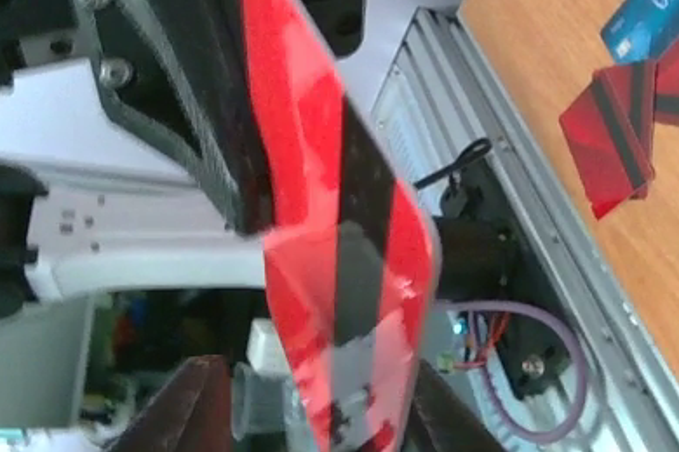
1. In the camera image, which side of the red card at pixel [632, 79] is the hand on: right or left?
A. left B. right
A
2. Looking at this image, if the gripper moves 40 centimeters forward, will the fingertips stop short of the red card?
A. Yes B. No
B
